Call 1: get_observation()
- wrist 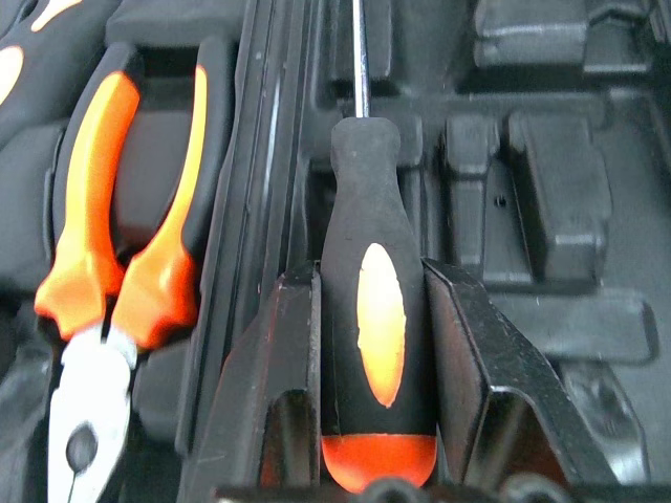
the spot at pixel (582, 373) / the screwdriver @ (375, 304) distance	7.0 centimetres.
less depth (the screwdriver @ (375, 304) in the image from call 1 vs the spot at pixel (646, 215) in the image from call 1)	The screwdriver @ (375, 304) in the image from call 1.
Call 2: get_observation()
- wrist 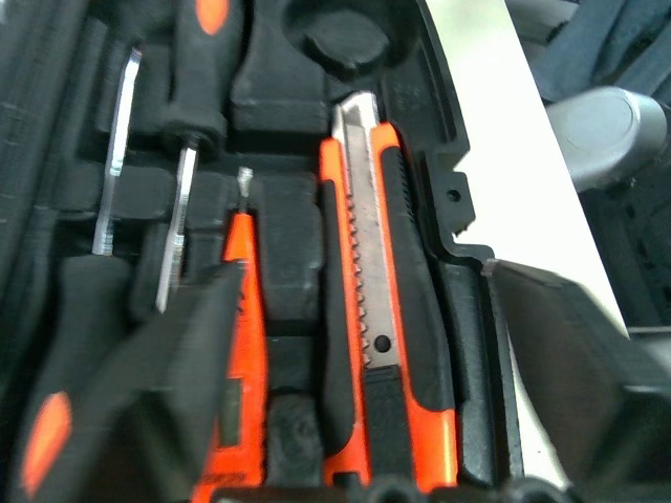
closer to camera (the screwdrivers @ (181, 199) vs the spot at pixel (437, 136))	The screwdrivers @ (181, 199).
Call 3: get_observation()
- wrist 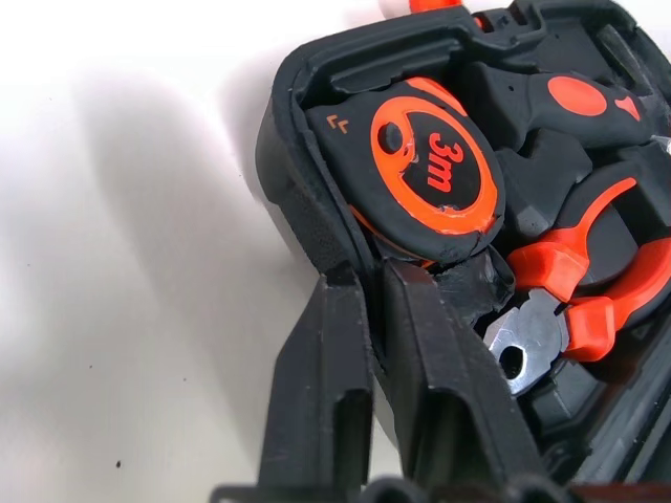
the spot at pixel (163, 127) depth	12.6 centimetres.
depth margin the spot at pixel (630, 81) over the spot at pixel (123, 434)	7.8 centimetres.
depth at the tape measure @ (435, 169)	11.2 centimetres.
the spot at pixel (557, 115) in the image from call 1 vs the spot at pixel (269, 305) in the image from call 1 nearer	The spot at pixel (269, 305) in the image from call 1.
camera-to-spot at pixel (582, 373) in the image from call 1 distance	10.9 centimetres.
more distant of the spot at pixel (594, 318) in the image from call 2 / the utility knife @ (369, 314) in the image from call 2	The utility knife @ (369, 314) in the image from call 2.
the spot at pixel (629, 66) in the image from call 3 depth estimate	18.1 centimetres.
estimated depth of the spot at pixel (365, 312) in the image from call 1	7.7 centimetres.
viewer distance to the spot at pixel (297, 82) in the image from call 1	12.8 centimetres.
